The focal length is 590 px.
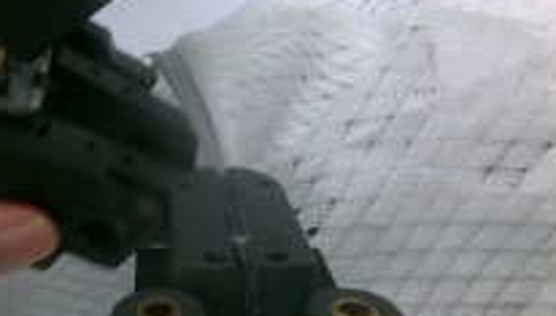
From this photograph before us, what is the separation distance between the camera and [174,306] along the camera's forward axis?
0.072 m

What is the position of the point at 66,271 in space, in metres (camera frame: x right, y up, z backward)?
(-0.077, -0.042, -0.203)

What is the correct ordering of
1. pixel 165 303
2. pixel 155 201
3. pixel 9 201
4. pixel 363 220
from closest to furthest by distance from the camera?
1. pixel 165 303
2. pixel 9 201
3. pixel 155 201
4. pixel 363 220

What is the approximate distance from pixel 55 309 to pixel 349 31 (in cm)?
13.9

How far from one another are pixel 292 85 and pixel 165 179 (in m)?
0.061

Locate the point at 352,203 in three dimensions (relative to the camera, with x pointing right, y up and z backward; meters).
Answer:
(0.020, -0.013, -0.176)

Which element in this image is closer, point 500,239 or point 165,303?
point 165,303

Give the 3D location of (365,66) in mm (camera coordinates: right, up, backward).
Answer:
(26, 28, -193)

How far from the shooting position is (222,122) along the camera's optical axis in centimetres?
18.3

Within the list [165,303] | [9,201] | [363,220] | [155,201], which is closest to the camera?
[165,303]

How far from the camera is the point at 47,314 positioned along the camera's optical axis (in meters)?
0.195

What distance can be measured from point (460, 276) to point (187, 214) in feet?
0.346

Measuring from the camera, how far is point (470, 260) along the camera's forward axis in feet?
0.579

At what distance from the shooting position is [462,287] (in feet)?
0.578

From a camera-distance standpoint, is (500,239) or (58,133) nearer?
(58,133)

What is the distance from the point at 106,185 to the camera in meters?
0.132

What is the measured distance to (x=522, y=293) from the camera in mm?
176

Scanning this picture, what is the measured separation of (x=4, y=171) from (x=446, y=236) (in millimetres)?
122

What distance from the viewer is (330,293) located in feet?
0.263

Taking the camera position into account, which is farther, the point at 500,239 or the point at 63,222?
the point at 500,239

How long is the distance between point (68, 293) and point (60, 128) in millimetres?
90

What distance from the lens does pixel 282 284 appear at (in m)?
0.085

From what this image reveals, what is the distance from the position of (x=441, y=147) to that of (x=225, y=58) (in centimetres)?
7.4
